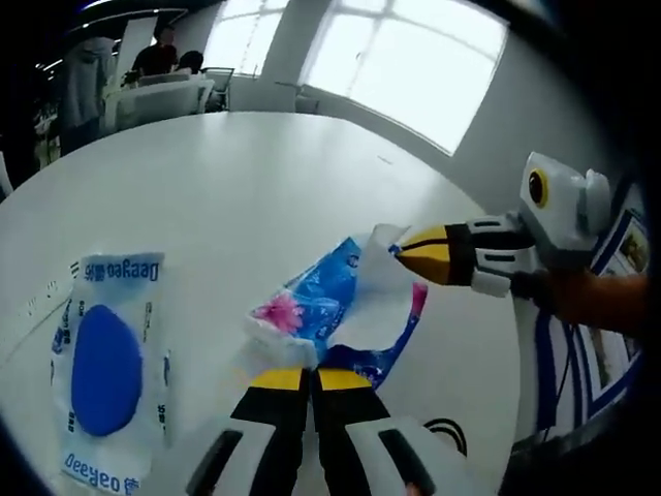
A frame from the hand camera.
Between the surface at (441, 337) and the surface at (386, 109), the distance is 2.17 m.
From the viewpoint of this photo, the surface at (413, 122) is 1.56 m away.
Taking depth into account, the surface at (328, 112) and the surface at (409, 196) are 2.07 m apart.
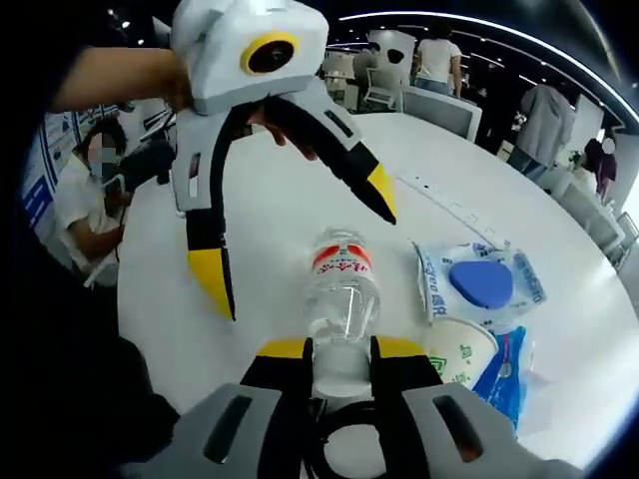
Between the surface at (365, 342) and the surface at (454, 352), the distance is 0.09 m.
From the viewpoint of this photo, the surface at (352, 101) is 3.35 m away.
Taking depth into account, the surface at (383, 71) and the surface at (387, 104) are 0.54 m apart.
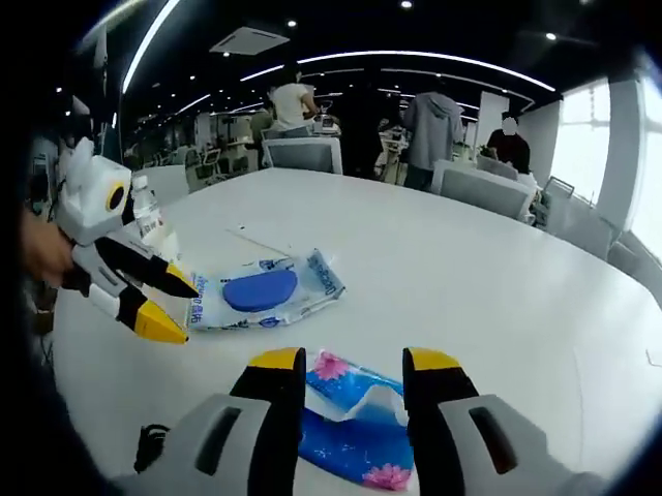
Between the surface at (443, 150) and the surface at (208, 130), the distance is 5.22 m.
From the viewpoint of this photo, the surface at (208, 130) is 3.88 m away.
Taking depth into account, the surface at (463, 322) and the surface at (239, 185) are 0.88 m apart.
